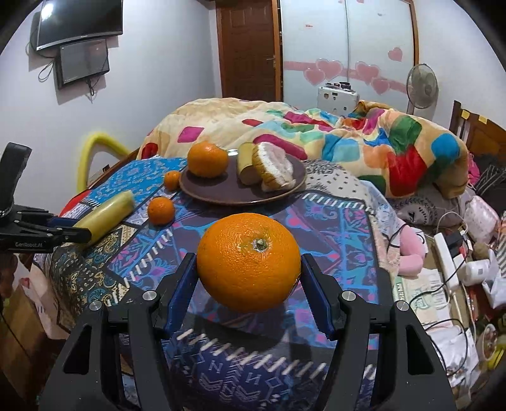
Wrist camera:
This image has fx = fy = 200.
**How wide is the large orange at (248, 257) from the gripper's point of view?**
roughly 5.8 centimetres

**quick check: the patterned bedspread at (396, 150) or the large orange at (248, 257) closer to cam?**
The closer one is the large orange.

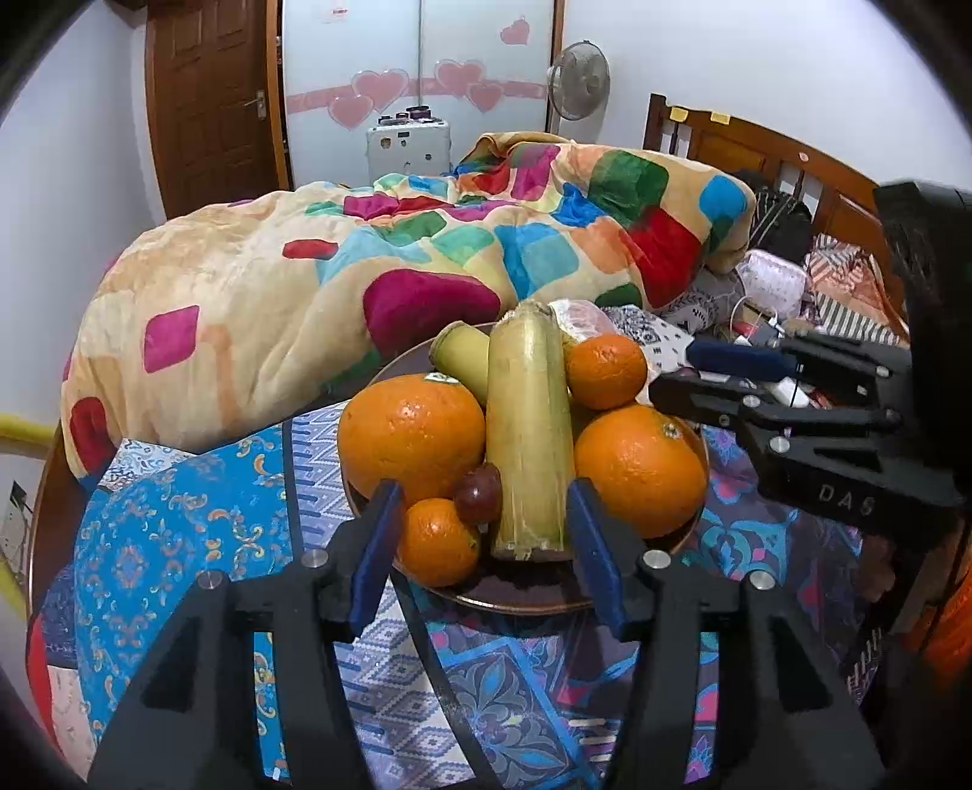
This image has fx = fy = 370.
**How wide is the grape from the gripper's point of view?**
roughly 1.7 centimetres

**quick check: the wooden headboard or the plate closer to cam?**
The closer one is the plate.

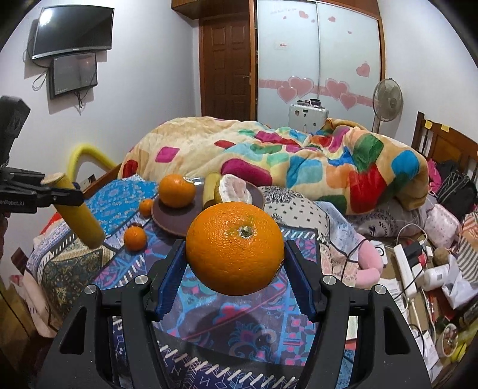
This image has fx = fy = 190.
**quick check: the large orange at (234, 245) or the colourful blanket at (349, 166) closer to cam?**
The closer one is the large orange.

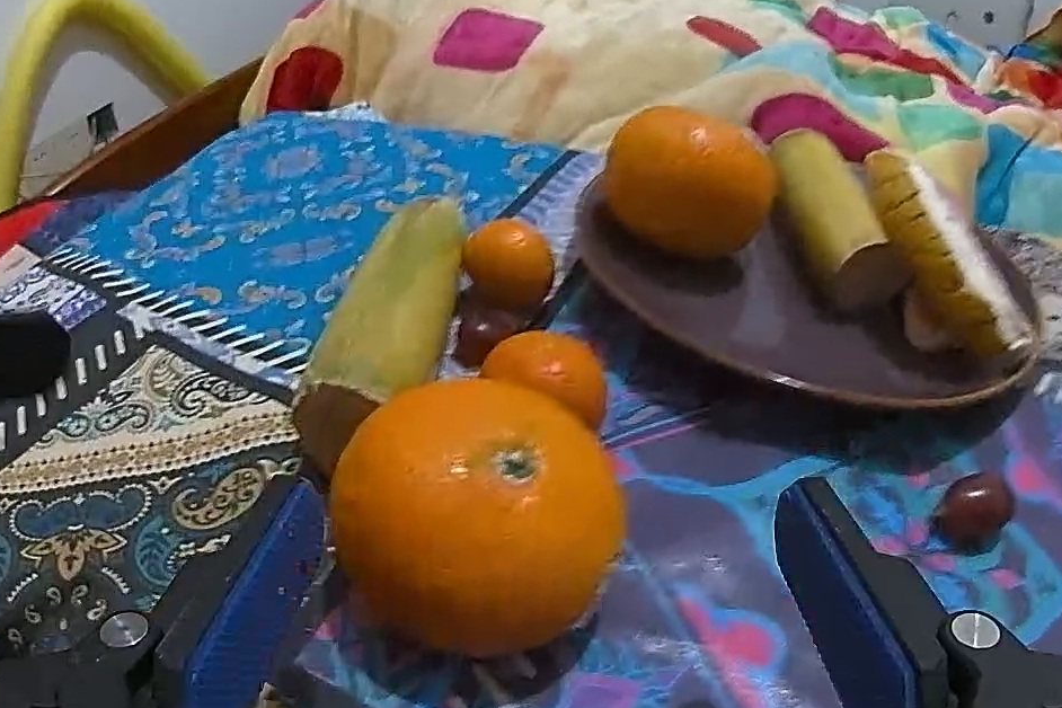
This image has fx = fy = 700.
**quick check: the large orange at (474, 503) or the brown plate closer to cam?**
The closer one is the large orange.

